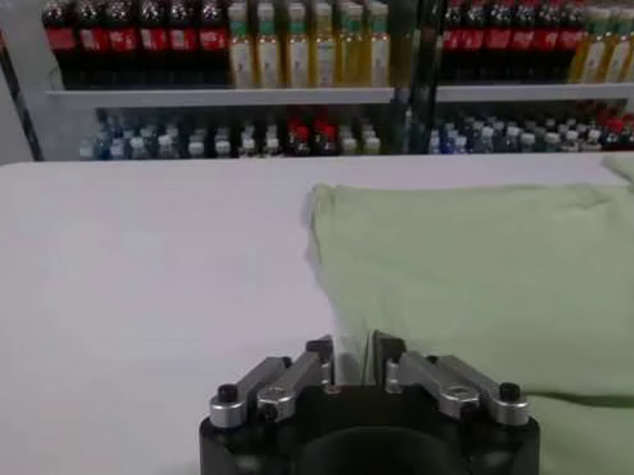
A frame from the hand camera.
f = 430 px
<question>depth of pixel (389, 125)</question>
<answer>Around 1252 millimetres</answer>
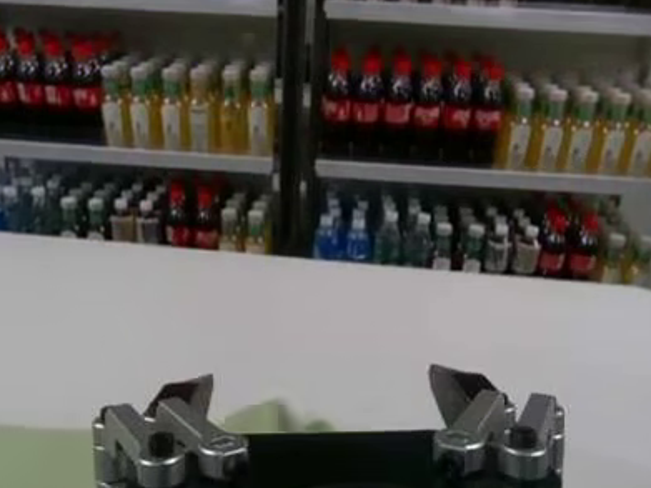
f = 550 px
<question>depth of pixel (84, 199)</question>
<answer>Around 1509 millimetres</answer>
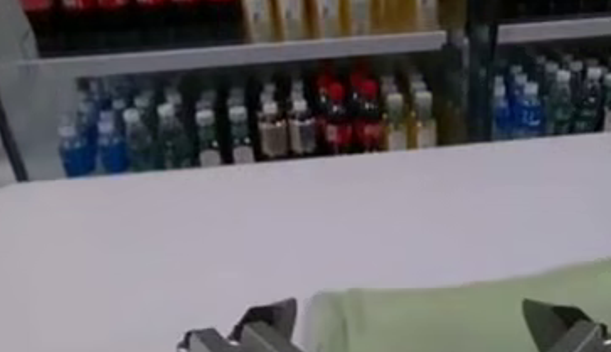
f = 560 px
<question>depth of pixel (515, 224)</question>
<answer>Around 426 millimetres</answer>
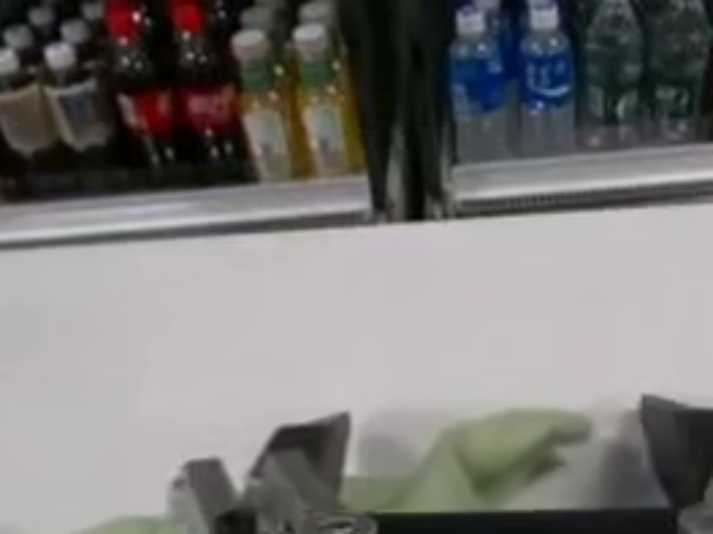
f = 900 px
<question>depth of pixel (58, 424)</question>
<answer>Around 257 millimetres</answer>
